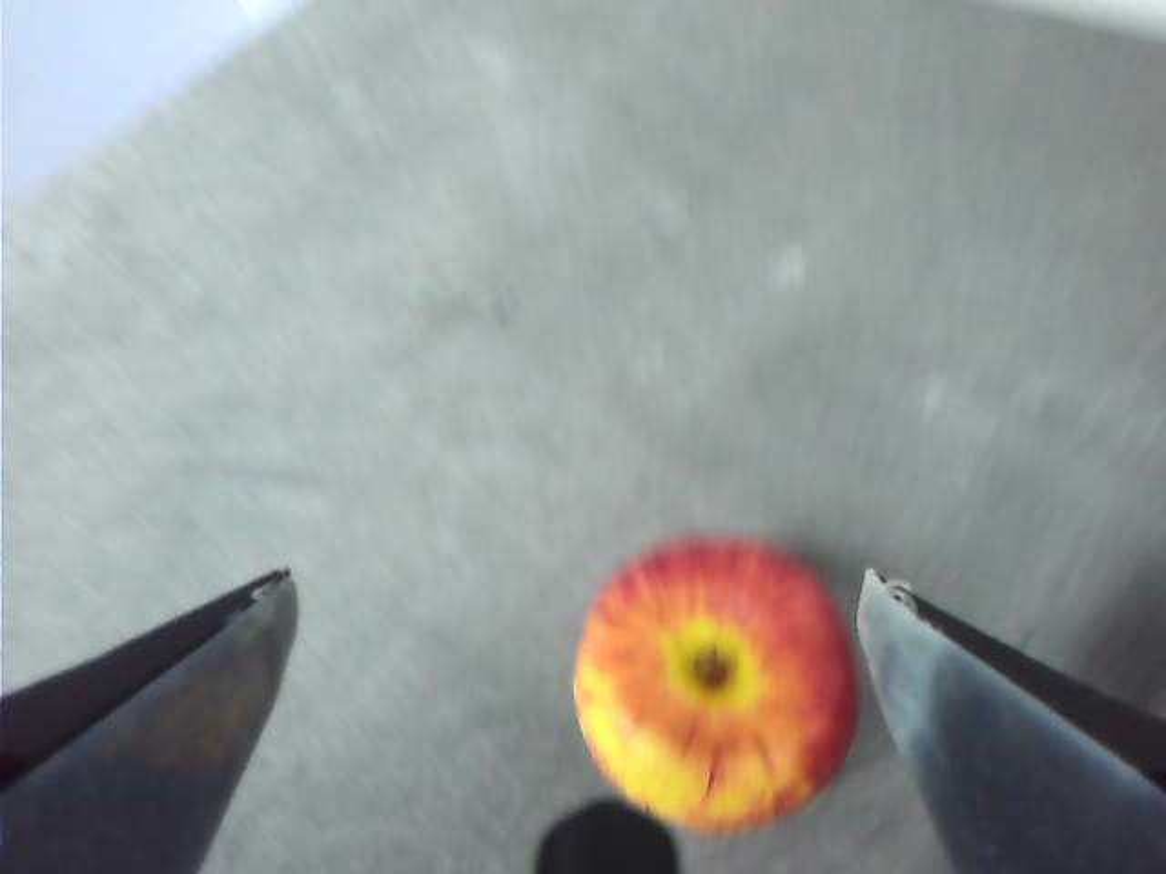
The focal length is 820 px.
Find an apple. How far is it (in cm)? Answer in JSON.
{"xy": [718, 687], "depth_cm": 18.4}
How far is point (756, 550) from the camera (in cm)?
20.2
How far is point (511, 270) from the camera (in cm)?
35.9
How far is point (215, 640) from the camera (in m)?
0.10
